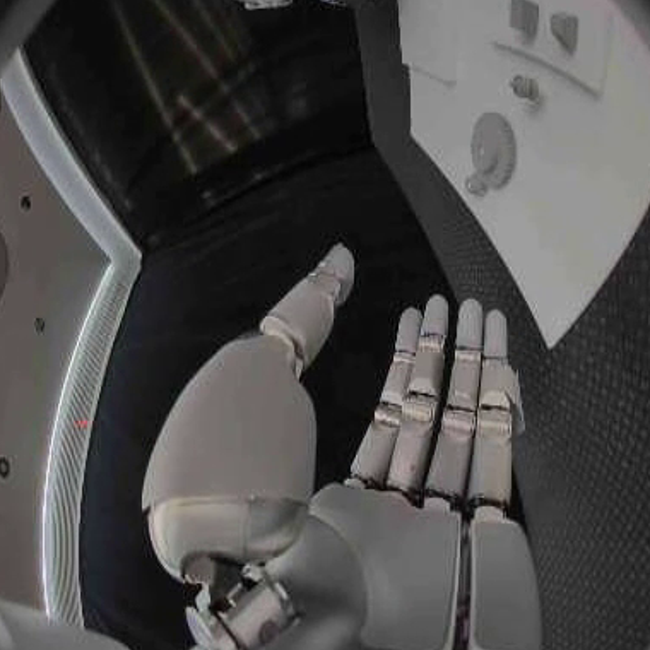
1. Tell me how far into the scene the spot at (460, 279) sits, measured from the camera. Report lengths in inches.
Around 12.3 in.
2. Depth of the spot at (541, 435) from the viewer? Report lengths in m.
Around 0.167 m.
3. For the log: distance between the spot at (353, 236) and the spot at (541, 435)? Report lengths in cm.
Around 103.1 cm.
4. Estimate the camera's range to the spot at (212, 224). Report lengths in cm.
Around 148.8 cm.
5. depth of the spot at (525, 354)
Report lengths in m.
Around 0.188 m.
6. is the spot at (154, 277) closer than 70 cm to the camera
Nope.
